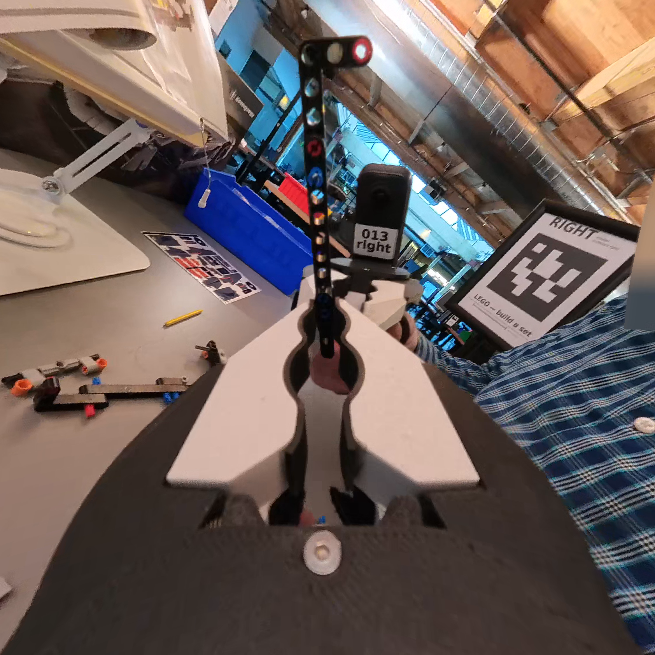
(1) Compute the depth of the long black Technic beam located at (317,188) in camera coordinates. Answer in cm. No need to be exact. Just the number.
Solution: 11
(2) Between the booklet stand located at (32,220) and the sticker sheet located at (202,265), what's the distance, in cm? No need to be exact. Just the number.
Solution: 23
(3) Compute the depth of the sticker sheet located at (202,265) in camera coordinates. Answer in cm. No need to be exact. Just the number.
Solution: 51
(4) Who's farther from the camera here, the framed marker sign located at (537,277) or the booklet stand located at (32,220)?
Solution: framed marker sign
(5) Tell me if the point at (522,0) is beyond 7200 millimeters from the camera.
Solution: no
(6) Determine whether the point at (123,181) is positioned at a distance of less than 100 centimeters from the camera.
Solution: yes
